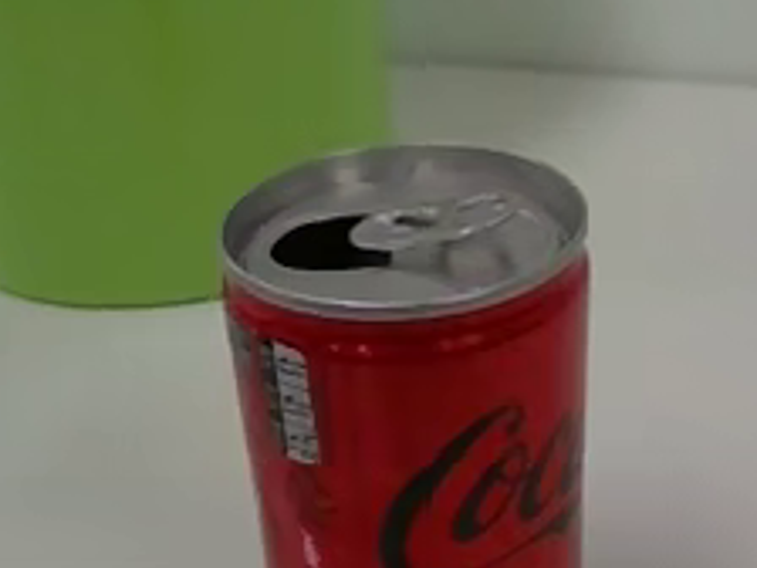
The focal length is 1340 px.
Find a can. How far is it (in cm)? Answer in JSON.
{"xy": [410, 478], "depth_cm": 17.9}
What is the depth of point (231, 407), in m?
0.341
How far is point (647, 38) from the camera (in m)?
0.505
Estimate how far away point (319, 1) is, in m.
0.364
